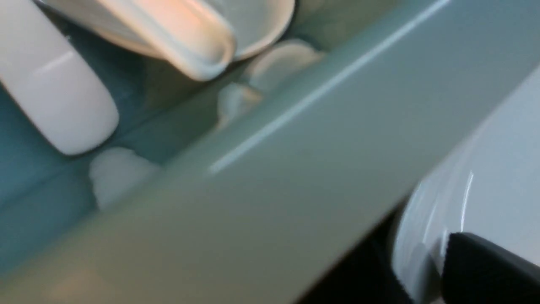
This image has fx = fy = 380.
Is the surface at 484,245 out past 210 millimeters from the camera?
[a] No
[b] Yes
a
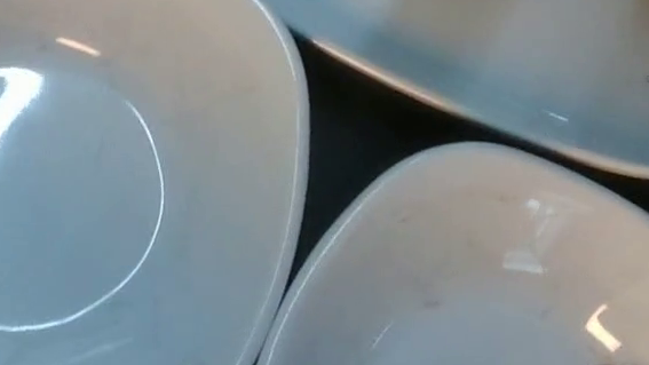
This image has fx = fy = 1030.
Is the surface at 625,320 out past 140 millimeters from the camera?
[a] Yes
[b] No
a
